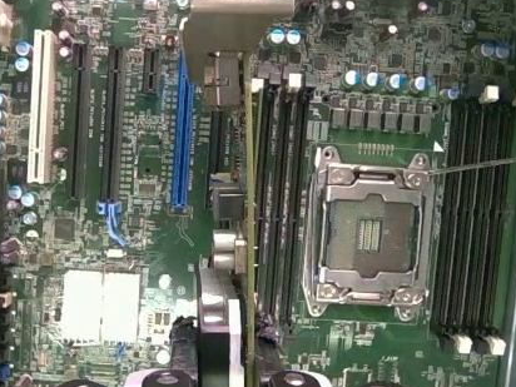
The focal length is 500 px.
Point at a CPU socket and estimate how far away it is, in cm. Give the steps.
Pixel: (367, 227)
Edge pixels: (362, 303), (372, 167)
Apparent span = √((372 − 362)² + (303 − 167)²) = 136 px
Physical span ≈ 8.2 cm
Depth = focal length × physical span ÷ apparent span = 500 × 8.2 ÷ 136 = 30.1 cm
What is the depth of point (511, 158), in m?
0.296
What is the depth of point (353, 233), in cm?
29.6
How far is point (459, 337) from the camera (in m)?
0.289
